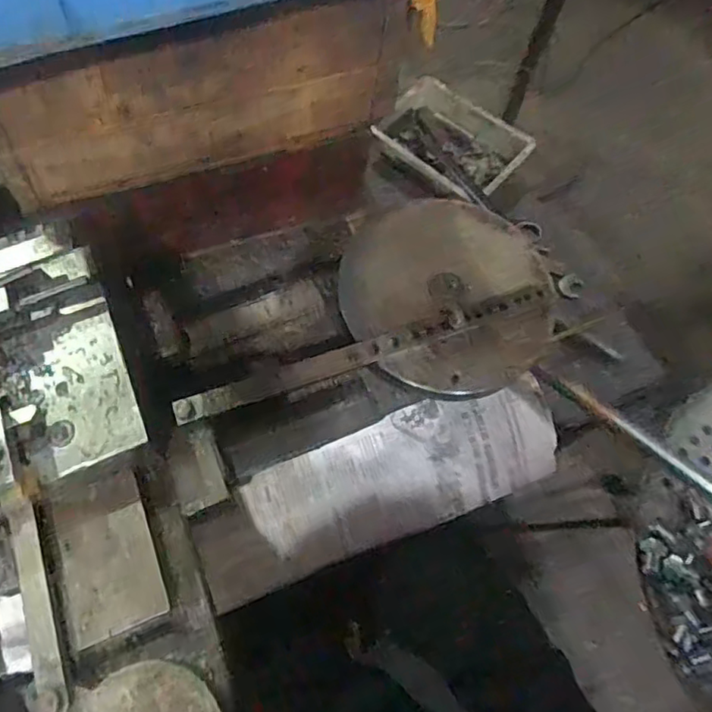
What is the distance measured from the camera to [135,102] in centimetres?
45.2

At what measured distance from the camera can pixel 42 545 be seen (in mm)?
424

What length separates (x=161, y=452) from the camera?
46.5cm

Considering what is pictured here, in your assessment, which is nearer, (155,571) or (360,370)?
(155,571)

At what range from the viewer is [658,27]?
135.4 cm

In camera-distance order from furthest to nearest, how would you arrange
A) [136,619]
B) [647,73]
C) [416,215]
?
1. [647,73]
2. [416,215]
3. [136,619]

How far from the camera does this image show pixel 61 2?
346 mm

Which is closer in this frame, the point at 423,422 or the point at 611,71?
the point at 423,422

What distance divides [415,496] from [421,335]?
0.180 meters

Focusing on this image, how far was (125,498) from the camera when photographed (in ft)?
1.453

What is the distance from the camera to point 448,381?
0.512 meters

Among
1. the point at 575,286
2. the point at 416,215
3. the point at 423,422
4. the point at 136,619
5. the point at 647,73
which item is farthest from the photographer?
the point at 647,73

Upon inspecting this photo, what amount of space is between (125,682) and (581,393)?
1.323 ft

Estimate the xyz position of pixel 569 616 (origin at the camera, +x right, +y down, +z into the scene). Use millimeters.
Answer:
(408, 498, 1253)

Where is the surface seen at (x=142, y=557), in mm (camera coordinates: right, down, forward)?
(-153, 143, 430)

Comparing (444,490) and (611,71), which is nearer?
(444,490)

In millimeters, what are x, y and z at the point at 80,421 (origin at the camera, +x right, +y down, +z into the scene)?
(-198, 47, 421)

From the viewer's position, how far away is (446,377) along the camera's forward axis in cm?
51.3

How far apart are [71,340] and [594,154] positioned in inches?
67.47

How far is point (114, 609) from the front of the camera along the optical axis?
1.361 ft

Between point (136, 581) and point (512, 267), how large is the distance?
0.403 m

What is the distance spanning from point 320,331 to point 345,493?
15.8 cm

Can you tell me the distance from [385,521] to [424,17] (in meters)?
0.676
